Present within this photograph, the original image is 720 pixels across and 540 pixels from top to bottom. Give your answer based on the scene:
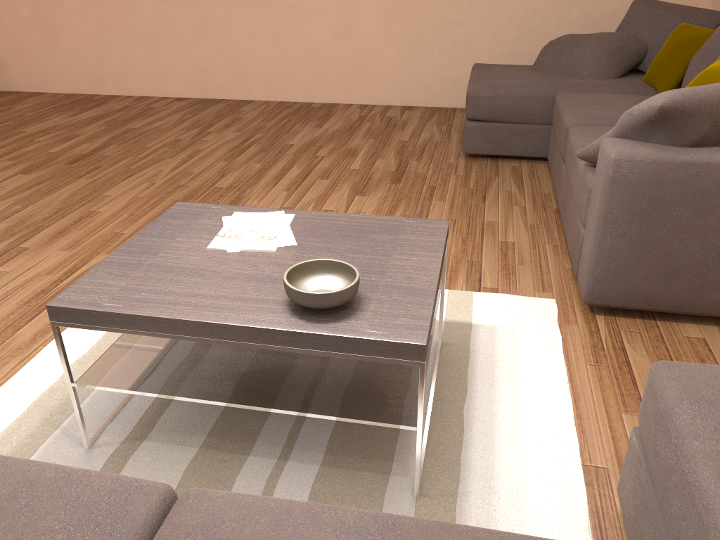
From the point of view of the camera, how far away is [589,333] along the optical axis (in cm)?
268

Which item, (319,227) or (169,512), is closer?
(169,512)

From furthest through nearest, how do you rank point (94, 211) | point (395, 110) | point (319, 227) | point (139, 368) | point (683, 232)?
point (395, 110) → point (94, 211) → point (683, 232) → point (319, 227) → point (139, 368)

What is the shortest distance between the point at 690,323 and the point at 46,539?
2619 millimetres

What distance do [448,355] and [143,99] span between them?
575cm

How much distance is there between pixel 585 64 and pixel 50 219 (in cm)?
399

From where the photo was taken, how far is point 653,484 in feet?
5.02

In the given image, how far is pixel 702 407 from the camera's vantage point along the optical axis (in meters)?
1.41

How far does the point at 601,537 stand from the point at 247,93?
6156mm

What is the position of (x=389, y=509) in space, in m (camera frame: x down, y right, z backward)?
(0.70, 0.09, -1.83)

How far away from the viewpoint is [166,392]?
1910mm

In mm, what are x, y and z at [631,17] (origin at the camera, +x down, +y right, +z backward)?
(-2045, 2199, -5045)

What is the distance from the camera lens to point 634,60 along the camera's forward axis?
4.85 m

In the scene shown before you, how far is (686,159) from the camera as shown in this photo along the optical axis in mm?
2419

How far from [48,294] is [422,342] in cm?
218

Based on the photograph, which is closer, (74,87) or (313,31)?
(313,31)

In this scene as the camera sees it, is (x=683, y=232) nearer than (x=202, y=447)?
No

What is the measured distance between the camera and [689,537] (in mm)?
1214

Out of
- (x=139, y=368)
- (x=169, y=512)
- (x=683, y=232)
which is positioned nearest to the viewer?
(x=169, y=512)

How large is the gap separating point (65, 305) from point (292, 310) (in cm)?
66

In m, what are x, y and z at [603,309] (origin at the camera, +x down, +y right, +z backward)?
(0.18, 1.12, -2.87)

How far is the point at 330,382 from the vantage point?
6.40 feet

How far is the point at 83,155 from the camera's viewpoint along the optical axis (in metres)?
5.09
